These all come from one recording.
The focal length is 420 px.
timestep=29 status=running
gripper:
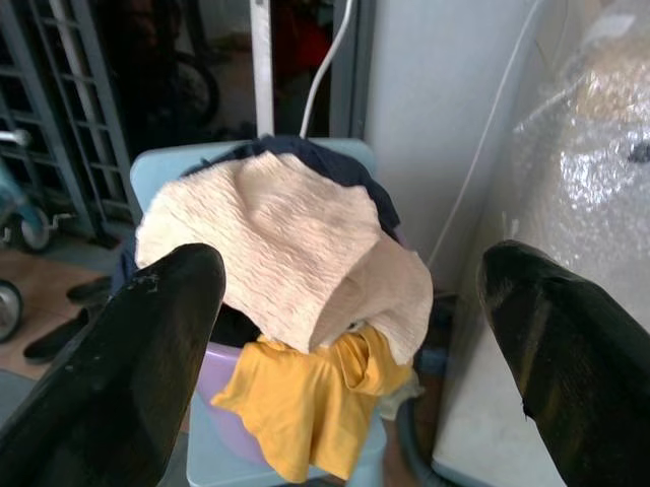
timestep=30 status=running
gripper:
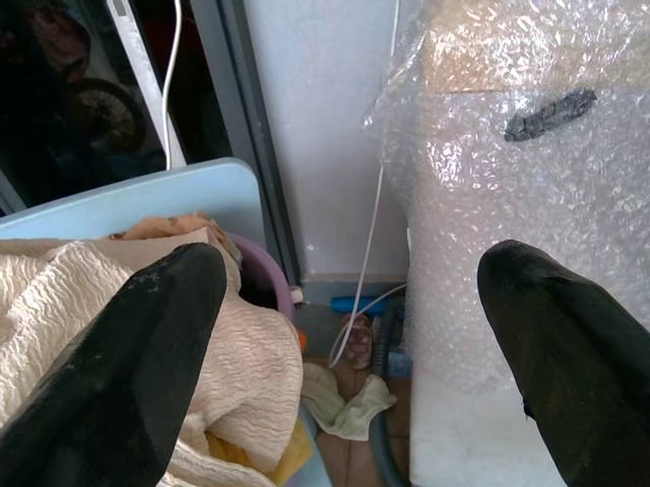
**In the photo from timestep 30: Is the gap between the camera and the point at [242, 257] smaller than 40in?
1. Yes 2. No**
1

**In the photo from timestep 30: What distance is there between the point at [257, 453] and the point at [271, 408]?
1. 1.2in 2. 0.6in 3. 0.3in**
1

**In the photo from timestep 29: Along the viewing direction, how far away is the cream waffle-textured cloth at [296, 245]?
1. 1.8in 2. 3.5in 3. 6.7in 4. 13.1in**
4

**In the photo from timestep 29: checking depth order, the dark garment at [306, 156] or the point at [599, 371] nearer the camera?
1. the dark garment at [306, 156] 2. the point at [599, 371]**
2

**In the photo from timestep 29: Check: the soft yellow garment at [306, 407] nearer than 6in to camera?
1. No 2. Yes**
1

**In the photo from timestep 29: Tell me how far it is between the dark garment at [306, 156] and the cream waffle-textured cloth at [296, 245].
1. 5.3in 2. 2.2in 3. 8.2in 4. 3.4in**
1

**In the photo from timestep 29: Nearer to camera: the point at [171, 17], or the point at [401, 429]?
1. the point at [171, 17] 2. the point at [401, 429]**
2

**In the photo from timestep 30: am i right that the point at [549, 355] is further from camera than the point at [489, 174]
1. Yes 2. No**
2

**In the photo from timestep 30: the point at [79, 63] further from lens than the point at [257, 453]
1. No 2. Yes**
2

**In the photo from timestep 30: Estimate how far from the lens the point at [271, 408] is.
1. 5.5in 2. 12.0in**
2

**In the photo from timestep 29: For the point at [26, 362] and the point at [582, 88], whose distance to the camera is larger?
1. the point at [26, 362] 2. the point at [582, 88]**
1

